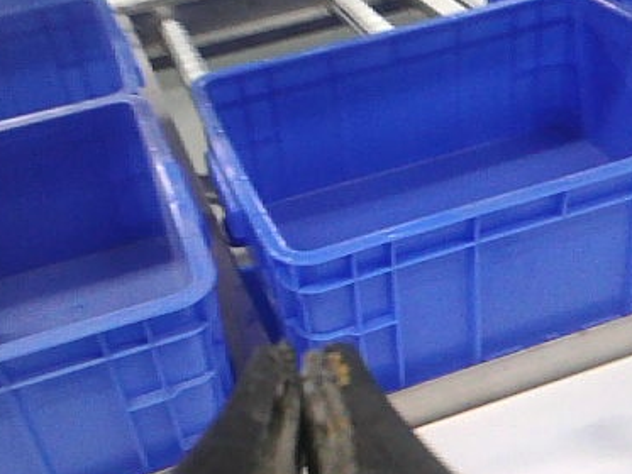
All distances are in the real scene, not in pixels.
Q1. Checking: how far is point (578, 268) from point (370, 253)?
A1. about 17.2 cm

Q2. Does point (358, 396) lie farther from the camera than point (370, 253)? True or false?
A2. false

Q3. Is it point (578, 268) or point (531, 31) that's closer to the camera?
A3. point (578, 268)

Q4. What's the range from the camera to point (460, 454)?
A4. about 62.5 cm

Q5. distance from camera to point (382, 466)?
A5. about 8.4 cm

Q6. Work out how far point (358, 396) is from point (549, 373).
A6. about 59.4 cm

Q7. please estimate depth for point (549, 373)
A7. about 66.2 cm

